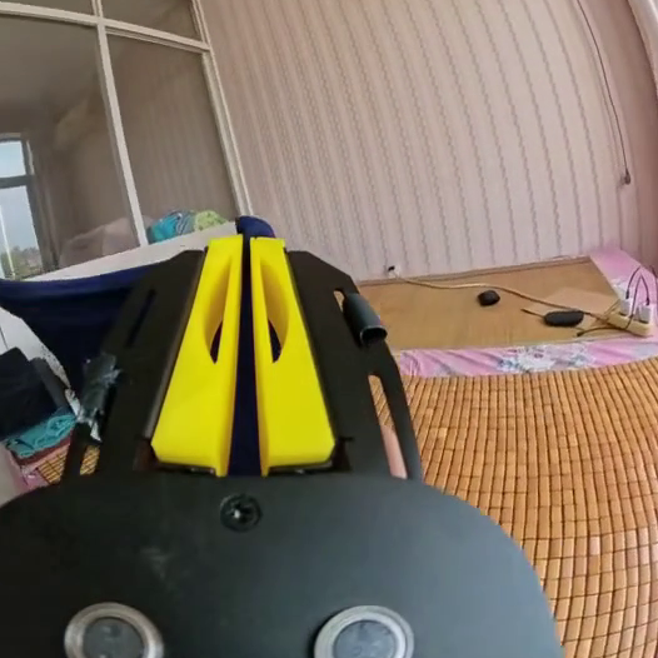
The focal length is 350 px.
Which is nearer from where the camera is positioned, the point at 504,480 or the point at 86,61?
the point at 504,480

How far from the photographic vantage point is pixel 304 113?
75.64 inches

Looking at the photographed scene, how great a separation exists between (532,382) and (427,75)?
160.5cm

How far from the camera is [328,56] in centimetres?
168.4

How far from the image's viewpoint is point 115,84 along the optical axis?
4.501ft

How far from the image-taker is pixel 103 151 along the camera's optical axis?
4.541ft

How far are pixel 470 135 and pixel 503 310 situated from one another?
966 millimetres

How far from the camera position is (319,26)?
1.596 metres

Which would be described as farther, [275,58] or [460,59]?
[275,58]

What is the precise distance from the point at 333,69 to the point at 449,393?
1.854 m

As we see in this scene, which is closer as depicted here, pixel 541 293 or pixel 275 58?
pixel 541 293

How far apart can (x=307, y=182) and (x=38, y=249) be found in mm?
1653

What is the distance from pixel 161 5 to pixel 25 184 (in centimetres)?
164.3

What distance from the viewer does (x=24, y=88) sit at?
0.931 meters

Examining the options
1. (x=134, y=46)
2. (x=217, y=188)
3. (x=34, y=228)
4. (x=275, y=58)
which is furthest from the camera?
(x=217, y=188)

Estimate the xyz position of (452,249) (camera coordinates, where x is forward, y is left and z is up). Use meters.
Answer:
(2.003, -0.735, 0.428)

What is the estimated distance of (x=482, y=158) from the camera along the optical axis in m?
1.703

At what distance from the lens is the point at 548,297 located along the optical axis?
139.8cm

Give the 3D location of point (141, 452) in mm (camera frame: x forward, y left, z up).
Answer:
(59, 33, -25)

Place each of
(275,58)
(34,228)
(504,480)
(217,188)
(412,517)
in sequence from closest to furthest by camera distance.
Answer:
(412,517), (504,480), (34,228), (275,58), (217,188)

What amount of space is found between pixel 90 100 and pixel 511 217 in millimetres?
2389

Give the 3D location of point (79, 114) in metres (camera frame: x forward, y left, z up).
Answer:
(1.221, 1.240, 1.041)

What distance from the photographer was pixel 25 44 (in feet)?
2.792
